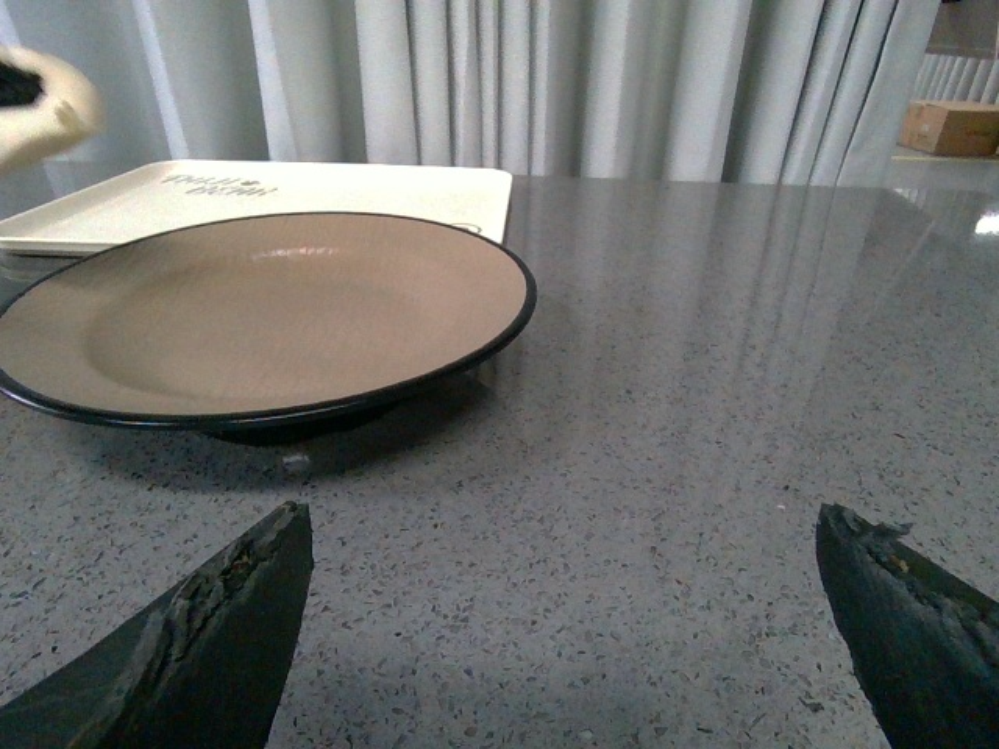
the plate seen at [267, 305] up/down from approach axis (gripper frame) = down by 5.8 centimetres
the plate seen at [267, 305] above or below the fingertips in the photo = above
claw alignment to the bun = left by 21.7 centimetres, then up by 4.0 centimetres
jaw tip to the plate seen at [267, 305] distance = 26.7 centimetres
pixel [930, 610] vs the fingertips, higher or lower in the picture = lower
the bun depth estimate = 27.8 centimetres
